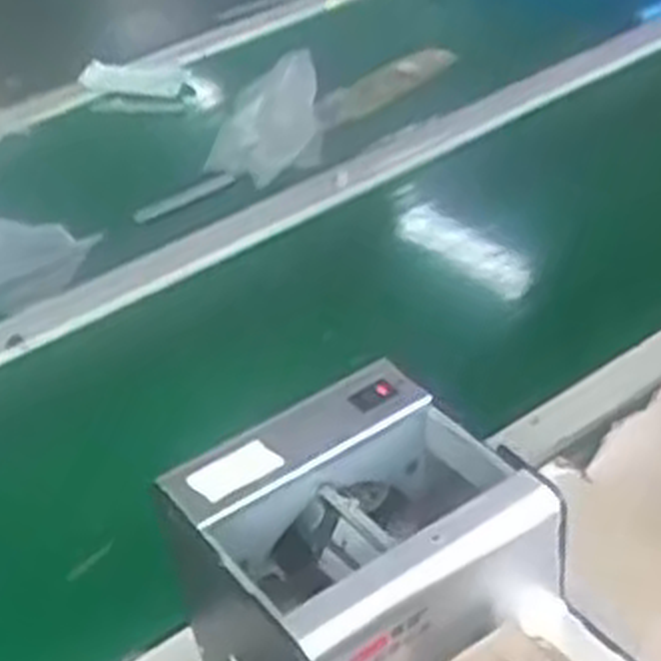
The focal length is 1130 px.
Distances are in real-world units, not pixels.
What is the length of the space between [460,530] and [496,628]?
5.2 centimetres

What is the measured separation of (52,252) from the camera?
91.6cm

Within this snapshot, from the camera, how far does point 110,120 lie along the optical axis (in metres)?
1.08

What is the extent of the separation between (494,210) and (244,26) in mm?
339

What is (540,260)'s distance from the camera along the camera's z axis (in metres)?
1.33

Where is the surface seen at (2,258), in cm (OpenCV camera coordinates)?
(-25.8, -5.4, 93.1)

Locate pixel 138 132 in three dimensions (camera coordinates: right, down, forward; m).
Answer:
(-0.172, -0.176, 1.075)

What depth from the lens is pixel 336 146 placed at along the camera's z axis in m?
1.15

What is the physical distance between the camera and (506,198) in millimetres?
1181

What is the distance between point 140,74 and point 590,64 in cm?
44.6

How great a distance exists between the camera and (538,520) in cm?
44.6

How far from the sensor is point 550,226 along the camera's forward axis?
1267 mm

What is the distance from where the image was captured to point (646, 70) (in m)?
1.13

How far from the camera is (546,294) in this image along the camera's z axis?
141.2cm

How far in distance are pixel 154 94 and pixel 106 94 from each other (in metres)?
0.06

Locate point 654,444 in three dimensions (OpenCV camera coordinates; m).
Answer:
(0.189, 0.066, 0.649)
